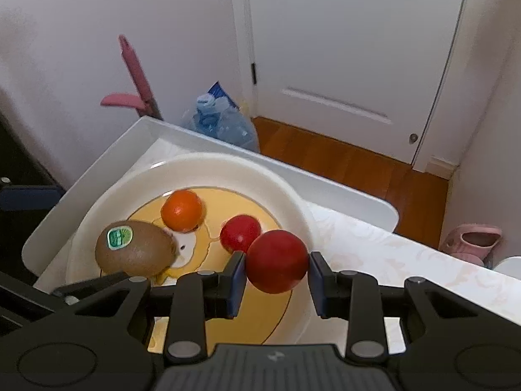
If this shot were printed on clear film and looked at from the front, would the kiwi appear on the right or left of the red tomato at pixel (276,264)?

Left

If a wiper moved leftward across the whole photo, which would it pass later, the red tomato at pixel (276,264) or the kiwi?

The kiwi

